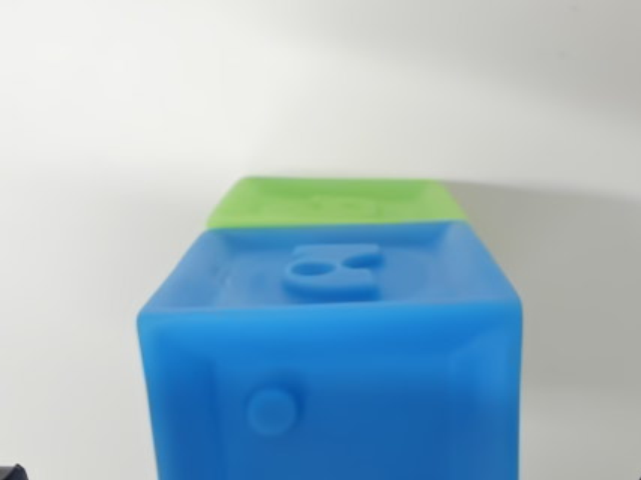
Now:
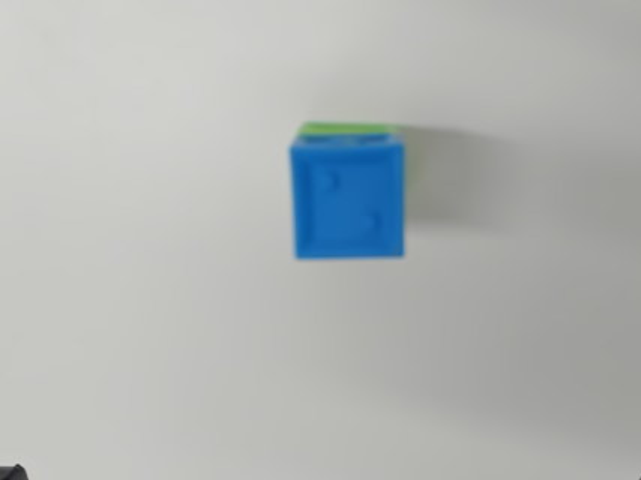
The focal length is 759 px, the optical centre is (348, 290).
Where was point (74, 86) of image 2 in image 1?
out of view
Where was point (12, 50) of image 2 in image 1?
out of view
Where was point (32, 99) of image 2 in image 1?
out of view
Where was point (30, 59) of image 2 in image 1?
out of view
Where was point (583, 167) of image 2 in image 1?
out of view
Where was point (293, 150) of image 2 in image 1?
[151, 322]
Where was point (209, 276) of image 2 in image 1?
out of view
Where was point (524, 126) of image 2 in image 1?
out of view
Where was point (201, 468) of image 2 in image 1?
out of view
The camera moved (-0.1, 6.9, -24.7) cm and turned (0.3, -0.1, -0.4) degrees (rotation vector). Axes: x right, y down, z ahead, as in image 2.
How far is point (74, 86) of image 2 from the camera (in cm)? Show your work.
Same point in image 1: out of view, so can't triangulate
Depth by eye: about 44.5 cm
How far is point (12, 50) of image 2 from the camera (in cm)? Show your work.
Same point in image 1: out of view, so can't triangulate
Depth by eye: about 44.0 cm
